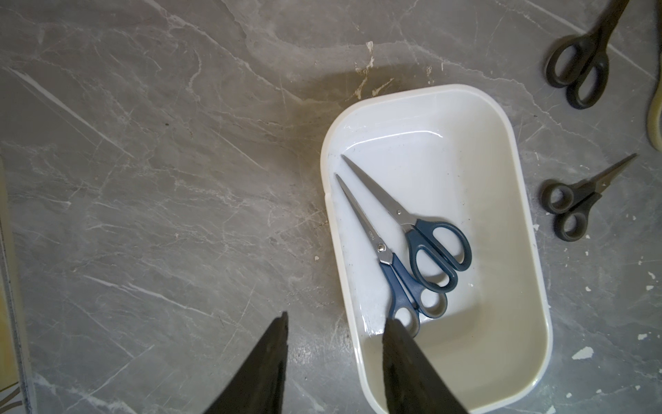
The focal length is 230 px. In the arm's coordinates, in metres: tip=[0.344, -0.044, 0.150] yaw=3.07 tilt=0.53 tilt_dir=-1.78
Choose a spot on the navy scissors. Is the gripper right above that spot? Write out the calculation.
Navy scissors: at (394, 270)
Going straight down, the gripper lands at: (321, 260)
Offset right in the picture: about 0.076 m
Offset up in the picture: about -0.011 m
Picture right, in the arm's axes = (cos(yaw), sin(yaw)) = (cos(3.07), sin(3.07)) = (-0.997, 0.072)
Picture up, in the arm's axes = (-sin(yaw), cos(yaw)) = (-0.072, -0.997)
Move = offset right * picture right + offset up * picture up = 0.076 * (-0.997, 0.072) + (-0.011) * (-0.072, -0.997) = (-0.075, 0.016) m
Target = tip + move = (0.344, -0.044) + (-0.075, 0.016) = (0.269, -0.028) m
Length of the move = sqrt((-0.075)^2 + 0.016^2) = 0.077 m
Lined up (within 0.02 m)? 0.077 >= 0.02, so no
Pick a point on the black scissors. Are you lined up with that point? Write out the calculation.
Black scissors: at (589, 45)
Going straight down, the gripper lands at: (321, 260)
Offset right in the picture: about 0.306 m
Offset up in the picture: about 0.224 m
Picture right, in the arm's axes = (cos(yaw), sin(yaw)) = (cos(3.07), sin(3.07)) = (-0.997, 0.072)
Picture up, in the arm's axes = (-sin(yaw), cos(yaw)) = (-0.072, -0.997)
Move = offset right * picture right + offset up * picture up = 0.306 * (-0.997, 0.072) + 0.224 * (-0.072, -0.997) = (-0.321, -0.201) m
Target = tip + move = (0.344, -0.044) + (-0.321, -0.201) = (0.023, -0.245) m
Length of the move = sqrt((-0.321)^2 + (-0.201)^2) = 0.379 m
Lined up (within 0.02 m)? 0.379 >= 0.02, so no
